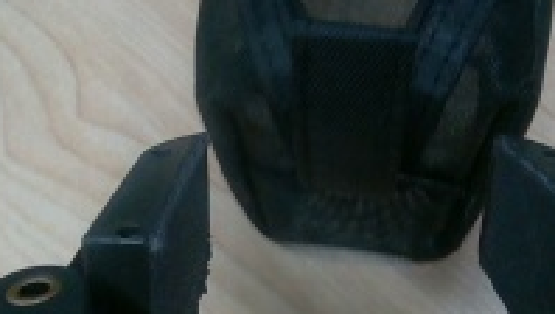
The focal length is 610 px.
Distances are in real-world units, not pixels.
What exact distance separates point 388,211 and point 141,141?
87mm

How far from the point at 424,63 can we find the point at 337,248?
0.219 feet

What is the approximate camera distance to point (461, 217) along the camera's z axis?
0.138 meters

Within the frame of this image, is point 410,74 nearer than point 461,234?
Yes

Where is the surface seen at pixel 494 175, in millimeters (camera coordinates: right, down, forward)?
(36, 3, 100)

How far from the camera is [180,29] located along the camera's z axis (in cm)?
22.4

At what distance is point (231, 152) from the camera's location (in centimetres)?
13.3

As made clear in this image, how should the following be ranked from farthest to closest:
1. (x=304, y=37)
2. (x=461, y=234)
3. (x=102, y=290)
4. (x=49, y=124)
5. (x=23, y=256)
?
(x=49, y=124) > (x=23, y=256) > (x=461, y=234) > (x=304, y=37) > (x=102, y=290)

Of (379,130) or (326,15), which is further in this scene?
(326,15)

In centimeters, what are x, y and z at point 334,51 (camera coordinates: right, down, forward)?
(0.9, -1.6, 9.4)

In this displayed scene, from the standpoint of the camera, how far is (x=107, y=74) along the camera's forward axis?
0.699 feet

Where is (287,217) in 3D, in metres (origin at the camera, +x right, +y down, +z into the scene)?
(0.002, 0.015, 0.150)

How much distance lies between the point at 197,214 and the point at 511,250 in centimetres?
4.9

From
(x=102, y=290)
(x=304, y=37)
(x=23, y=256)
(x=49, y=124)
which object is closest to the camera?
(x=102, y=290)

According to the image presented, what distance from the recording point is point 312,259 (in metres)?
0.161

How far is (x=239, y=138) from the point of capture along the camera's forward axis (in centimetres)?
11.7

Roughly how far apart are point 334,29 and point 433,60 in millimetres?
27

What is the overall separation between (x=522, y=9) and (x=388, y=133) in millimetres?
38

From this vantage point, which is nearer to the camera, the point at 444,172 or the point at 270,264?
the point at 444,172

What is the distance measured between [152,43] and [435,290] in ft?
0.432

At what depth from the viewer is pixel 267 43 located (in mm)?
109

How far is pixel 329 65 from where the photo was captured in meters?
0.096

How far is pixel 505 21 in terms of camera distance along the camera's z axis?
0.114 m
